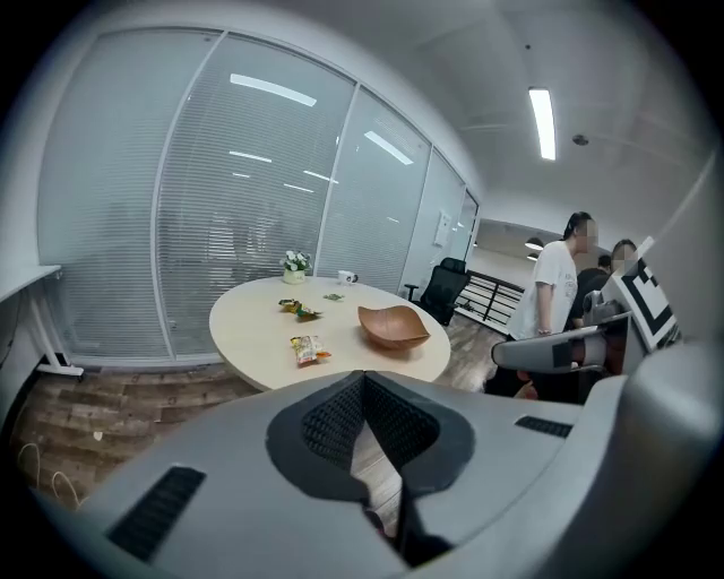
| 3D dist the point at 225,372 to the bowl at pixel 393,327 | 121.2 cm |
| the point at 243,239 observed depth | 92.3 cm |
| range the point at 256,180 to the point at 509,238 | 430.2 cm |
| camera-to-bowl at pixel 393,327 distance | 61.1 cm |
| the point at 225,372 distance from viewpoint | 94.9 cm |
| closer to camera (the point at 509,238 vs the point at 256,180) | The point at 256,180 |
